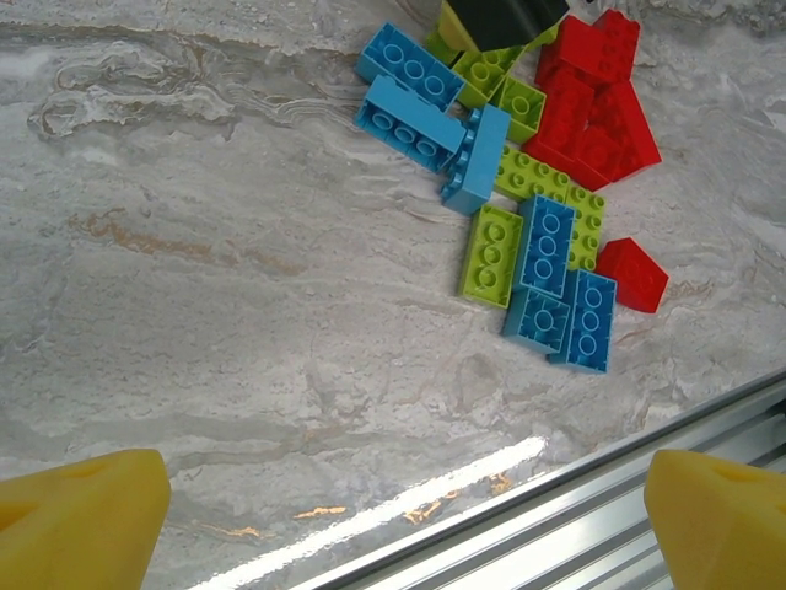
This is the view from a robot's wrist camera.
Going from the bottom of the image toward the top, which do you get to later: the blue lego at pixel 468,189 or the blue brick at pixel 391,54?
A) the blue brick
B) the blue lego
A) the blue brick

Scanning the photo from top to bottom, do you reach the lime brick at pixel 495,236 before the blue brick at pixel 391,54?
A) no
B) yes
A) no

